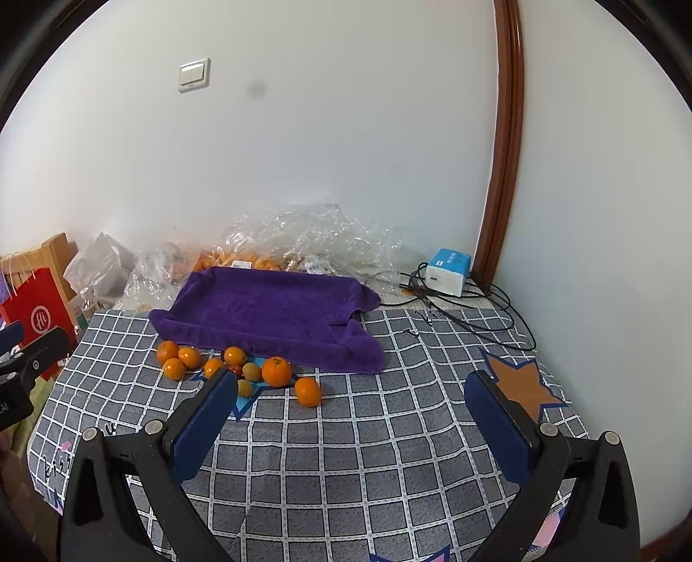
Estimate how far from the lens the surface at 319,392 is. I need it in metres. around 0.319 m
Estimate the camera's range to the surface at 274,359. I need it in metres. around 0.346 m
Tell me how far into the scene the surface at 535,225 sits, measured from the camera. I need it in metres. around 0.498 m
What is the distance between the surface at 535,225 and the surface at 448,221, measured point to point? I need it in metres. around 0.240 m
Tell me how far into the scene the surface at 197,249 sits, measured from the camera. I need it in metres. around 0.588 m
